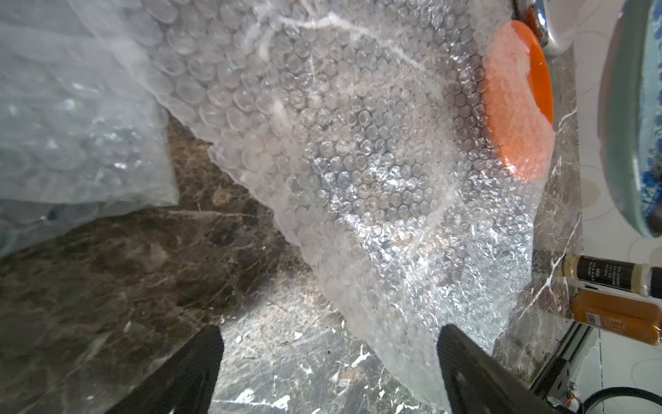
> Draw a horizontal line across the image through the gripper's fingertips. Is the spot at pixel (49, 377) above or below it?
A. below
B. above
A
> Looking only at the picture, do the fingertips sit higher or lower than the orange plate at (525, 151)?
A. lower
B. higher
A
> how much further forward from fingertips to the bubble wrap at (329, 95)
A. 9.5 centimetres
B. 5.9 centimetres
A
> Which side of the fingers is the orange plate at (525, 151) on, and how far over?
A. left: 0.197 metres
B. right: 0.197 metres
B
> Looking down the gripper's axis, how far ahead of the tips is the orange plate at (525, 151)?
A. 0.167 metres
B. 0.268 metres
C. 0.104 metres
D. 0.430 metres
A
